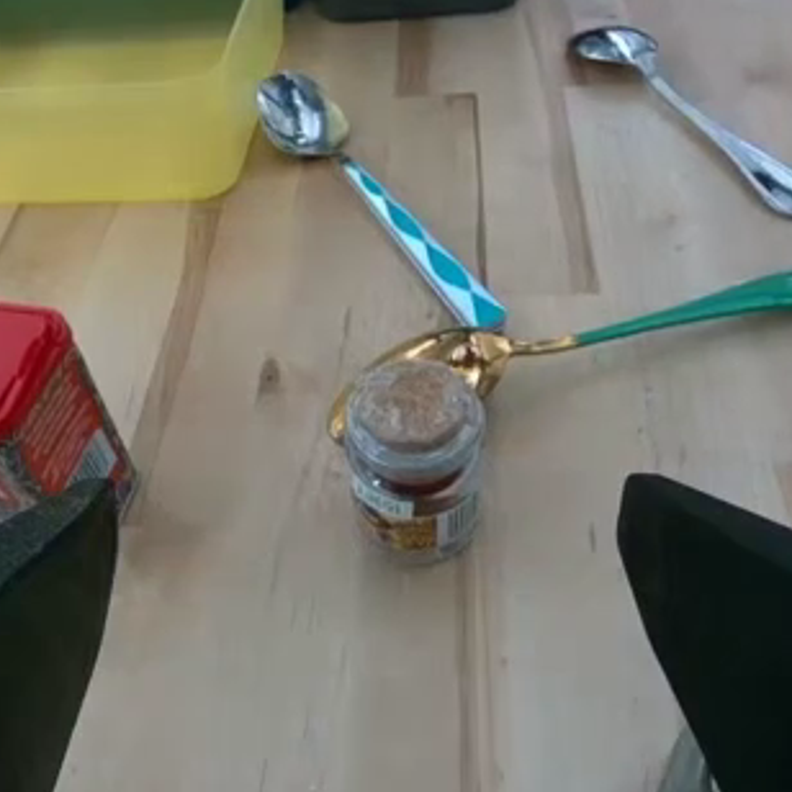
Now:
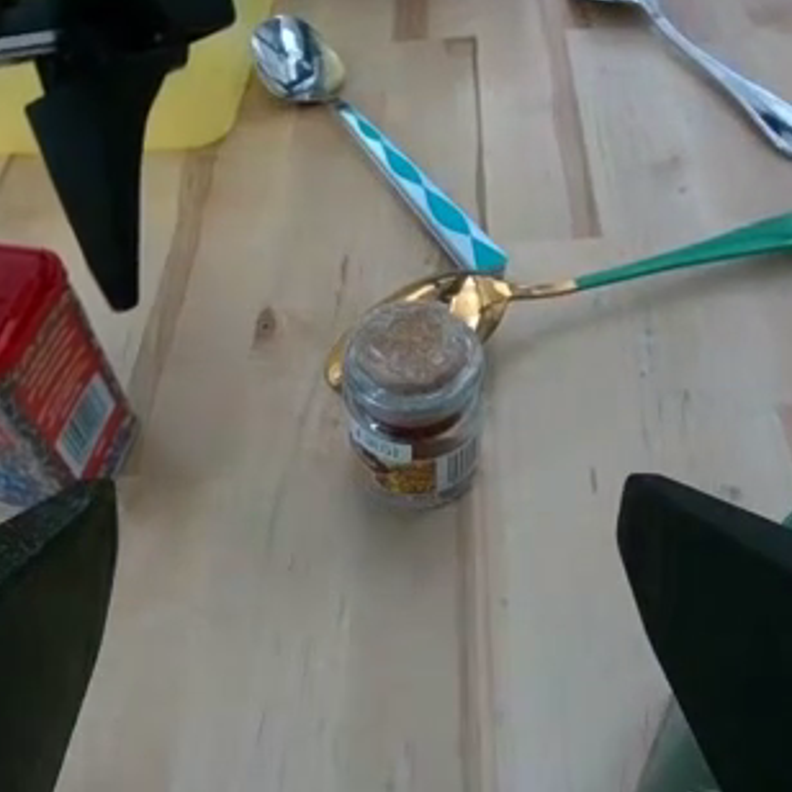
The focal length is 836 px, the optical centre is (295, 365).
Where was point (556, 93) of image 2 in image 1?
[555, 150]
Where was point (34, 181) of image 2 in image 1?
[43, 230]
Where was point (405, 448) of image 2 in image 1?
[406, 505]
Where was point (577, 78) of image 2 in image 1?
[575, 136]
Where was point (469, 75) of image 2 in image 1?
[470, 132]
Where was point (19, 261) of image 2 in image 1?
[24, 320]
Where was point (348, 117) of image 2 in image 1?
[351, 171]
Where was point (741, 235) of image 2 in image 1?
[737, 293]
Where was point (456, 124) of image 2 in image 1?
[457, 180]
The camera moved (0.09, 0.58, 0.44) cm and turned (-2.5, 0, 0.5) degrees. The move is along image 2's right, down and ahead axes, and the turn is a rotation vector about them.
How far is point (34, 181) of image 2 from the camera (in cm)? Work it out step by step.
Same point in image 1: (43, 230)
Lens distortion: small
Corrected for the turn = (43, 230) rotated by (2.5, 0, -0.5) degrees = (40, 195)
Shift in y = 195 - 181 = 14 px
Pixels from centre = 195 - 365 = -170 px
Depth = (focal length × move down - pixels from centre × move ahead) / shift = (836 × 0.58 - (-170) × 0.44) / 14 = (484.88 - (-74.8)) / 14 = 559.68 / 14 = 40.0 cm
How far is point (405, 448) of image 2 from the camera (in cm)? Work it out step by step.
Same point in image 1: (406, 505)
Lens distortion: small
Corrected for the turn = (406, 505) rotated by (2.5, 0, -0.5) degrees = (406, 467)
Shift in y = 467 - 448 = 19 px
Pixels from centre = 467 - 365 = 102 px
Depth = (focal length × move down - pixels from centre × move ahead) / shift = (836 × 0.58 - 102 × 0.44) / 19 = (484.88 - 44.88) / 19 = 440 / 19 = 23.2 cm
